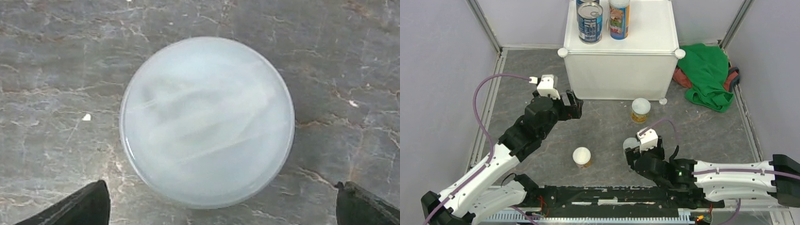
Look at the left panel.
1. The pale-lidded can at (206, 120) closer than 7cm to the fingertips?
Yes.
